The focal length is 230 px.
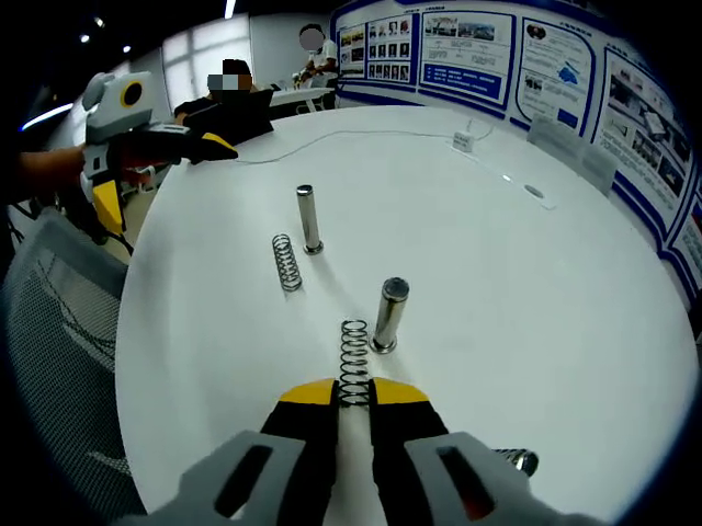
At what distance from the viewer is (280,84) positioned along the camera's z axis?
7.645 feet

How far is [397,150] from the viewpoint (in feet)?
1.162

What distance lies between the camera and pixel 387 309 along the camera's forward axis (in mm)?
99

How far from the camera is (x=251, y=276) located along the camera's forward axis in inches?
6.81

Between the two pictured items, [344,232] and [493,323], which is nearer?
[493,323]

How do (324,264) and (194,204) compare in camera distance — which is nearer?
(324,264)

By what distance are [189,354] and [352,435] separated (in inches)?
4.81

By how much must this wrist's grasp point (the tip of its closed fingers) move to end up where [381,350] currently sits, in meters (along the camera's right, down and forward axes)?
(0.012, -0.014, 0.008)

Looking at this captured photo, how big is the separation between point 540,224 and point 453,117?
0.690 m

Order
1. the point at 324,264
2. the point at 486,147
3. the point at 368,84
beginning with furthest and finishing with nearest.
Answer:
the point at 368,84, the point at 486,147, the point at 324,264

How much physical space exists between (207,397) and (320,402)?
0.087 m

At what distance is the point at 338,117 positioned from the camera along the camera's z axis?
0.555 m

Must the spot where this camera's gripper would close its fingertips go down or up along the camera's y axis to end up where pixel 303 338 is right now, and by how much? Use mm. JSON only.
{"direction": "up", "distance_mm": 20}

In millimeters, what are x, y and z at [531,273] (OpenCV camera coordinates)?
(168, 2, 174)

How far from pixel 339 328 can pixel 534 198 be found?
36.0 centimetres

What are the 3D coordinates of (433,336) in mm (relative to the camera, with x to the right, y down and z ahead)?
(51, 42, 139)

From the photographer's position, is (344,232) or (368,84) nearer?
(344,232)

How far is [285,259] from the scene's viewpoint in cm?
17.4

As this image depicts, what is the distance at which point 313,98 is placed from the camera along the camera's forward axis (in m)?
1.625

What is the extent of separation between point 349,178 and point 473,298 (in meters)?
0.209

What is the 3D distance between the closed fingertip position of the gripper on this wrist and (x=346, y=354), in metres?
0.017

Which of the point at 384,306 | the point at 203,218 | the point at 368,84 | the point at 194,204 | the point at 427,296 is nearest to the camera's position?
the point at 384,306

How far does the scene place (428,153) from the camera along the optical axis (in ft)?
1.152

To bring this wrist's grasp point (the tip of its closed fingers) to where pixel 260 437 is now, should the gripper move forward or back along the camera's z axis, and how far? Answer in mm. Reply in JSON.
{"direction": "back", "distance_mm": 69}

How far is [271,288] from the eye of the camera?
16.5 cm

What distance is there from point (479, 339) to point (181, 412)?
20.6 cm

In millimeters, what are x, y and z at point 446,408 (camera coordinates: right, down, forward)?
(53, 78, 108)
